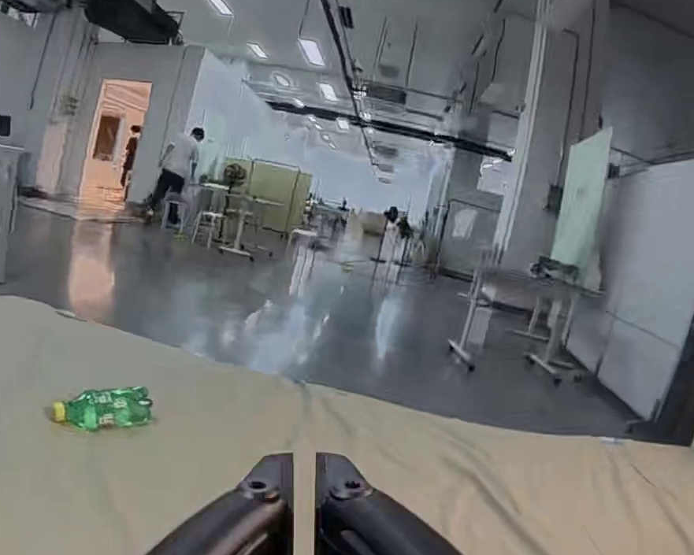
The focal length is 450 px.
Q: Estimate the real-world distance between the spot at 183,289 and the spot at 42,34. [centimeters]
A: I'd say 606 centimeters.
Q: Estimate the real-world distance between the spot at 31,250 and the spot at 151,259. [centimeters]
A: I'd say 121 centimeters.
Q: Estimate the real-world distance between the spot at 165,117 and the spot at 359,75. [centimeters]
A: I'd say 358 centimeters.
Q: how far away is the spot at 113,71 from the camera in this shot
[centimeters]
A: Maybe 640 centimeters.
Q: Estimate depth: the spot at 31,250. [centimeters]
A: Roughly 341 centimeters.
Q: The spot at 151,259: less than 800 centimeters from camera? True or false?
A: True.
